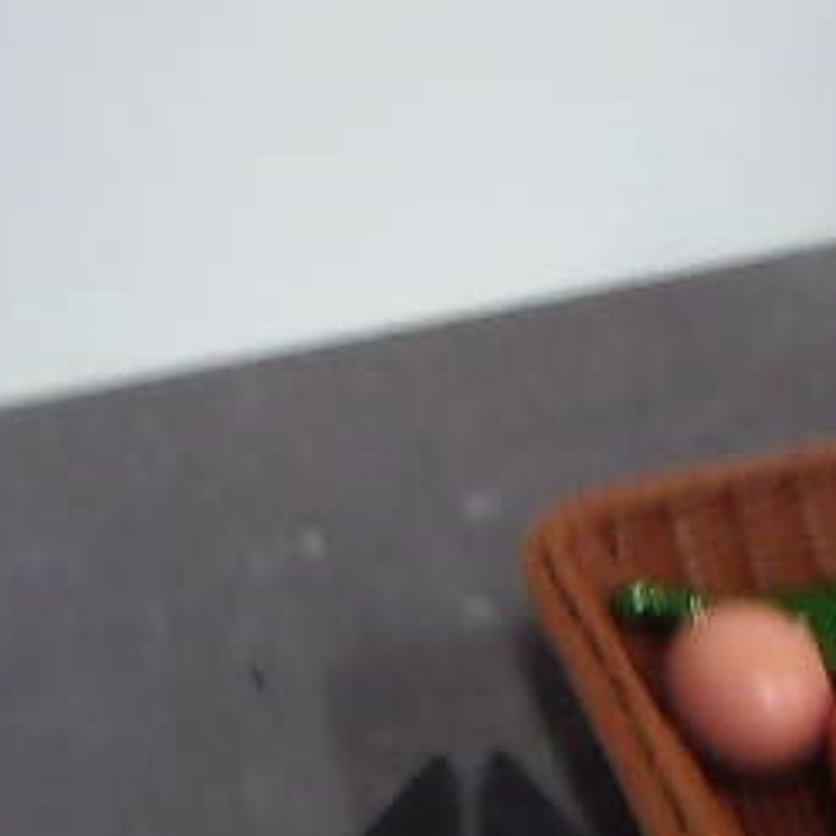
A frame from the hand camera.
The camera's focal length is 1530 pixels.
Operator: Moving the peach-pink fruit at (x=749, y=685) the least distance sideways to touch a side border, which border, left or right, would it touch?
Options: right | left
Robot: right
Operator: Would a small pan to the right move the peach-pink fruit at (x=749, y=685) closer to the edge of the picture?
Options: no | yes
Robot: no
